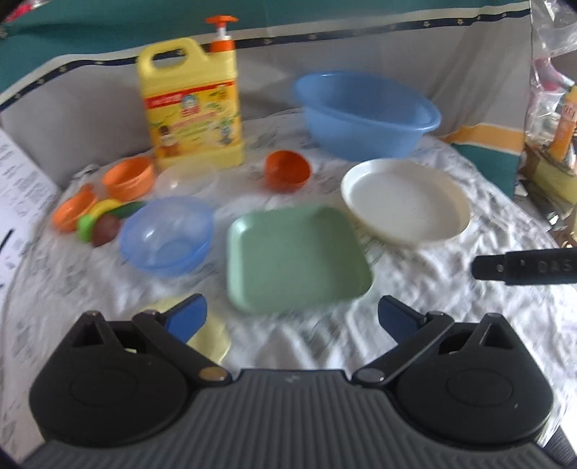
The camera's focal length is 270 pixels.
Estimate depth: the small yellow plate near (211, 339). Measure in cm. 21.1
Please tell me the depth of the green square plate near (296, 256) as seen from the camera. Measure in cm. 28.7
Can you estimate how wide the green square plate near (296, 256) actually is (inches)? 5.7
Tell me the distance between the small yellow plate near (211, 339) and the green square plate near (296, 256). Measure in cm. 12.5
